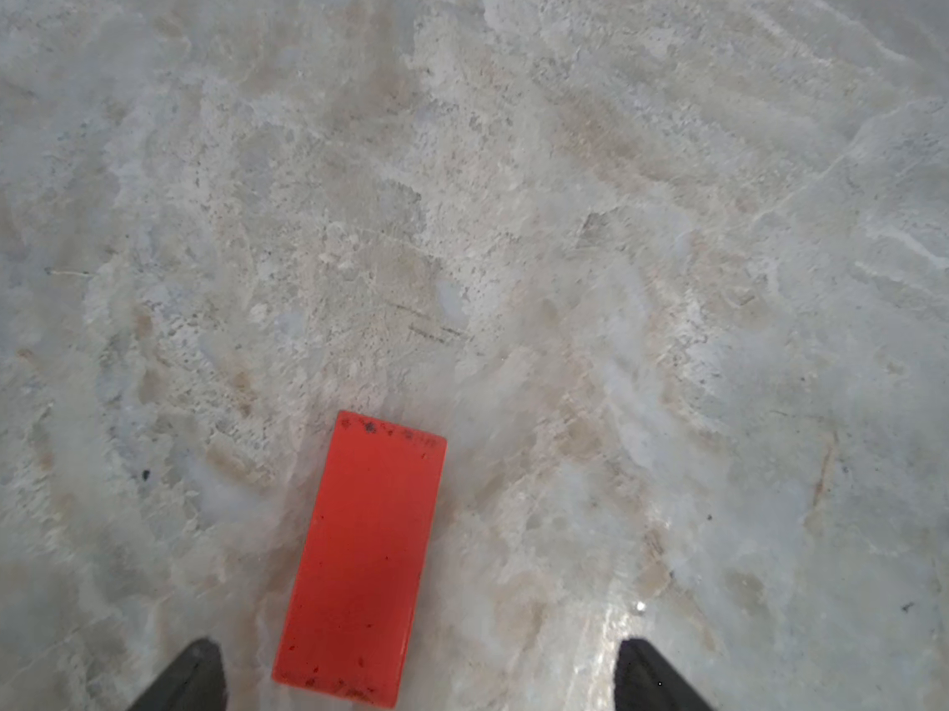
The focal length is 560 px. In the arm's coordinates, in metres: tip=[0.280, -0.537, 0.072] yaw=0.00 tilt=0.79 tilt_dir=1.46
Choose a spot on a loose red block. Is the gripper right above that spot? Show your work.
Loose red block: pixel (362, 562)
Where the gripper would land: (404, 623)
Offset right in the picture ≈ -0.010 m
Offset up in the picture ≈ 0.013 m
Picture right, in the arm's axes = (cos(yaw), sin(yaw)) = (cos(0.00), sin(0.00)) = (1.000, 0.000)
Picture up, in the arm's axes = (-sin(yaw), cos(yaw)) = (0.000, 1.000)
Move = offset right × picture right + offset up × picture up = -0.010 × (1.000, 0.000) + 0.013 × (0.000, 1.000) = (-0.010, 0.013) m
Goal = tip + move = (0.280, -0.537) + (-0.010, 0.013) = (0.270, -0.524) m
Length of the move = √((-0.010)² + 0.013²) = 0.016 m
Lined up (within 0.02 m)? 0.016 < 0.02, so yes
